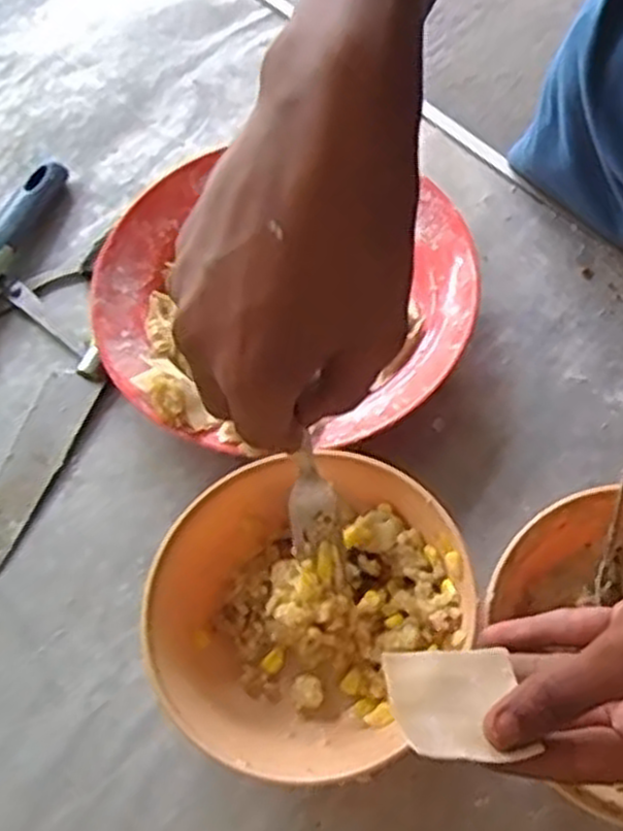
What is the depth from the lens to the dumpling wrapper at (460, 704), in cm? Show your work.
Edges: (382, 655), (543, 751)
Actual size across the line of sight ≈ 7.0 cm
Size in the image = sqrt((543 - 382)^2 + (751 - 655)^2) = 187 px
Focal length ≈ 830 px
Depth = focal length * actual size / size in the image = 830 * 7.0 / 187 = 31.1 cm
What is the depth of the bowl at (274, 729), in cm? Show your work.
Edges: (140, 617), (478, 617)
Actual size across the line of sight ≈ 15.9 cm
Size in the image = 478 - 140 = 338 px
Depth = focal length * actual size / size in the image = 830 * 15.9 / 338 = 39.0 cm
